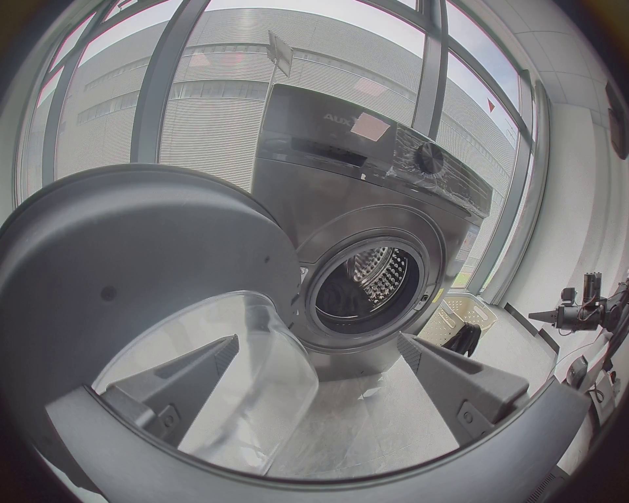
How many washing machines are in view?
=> One
So which is further, the drum at (367,289) or the point at (259,133)?
=> drum at (367,289)
Let me check the distance from the point at (259,133) to the point at (390,272). Use inches. Number only.
=> 20.8
Can you measure the point at (246,256) to the drum at (367,289)? Use inches. Number only.
=> 21.2
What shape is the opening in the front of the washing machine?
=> Round
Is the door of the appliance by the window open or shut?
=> Open
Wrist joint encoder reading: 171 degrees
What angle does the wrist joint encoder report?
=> 171 degrees
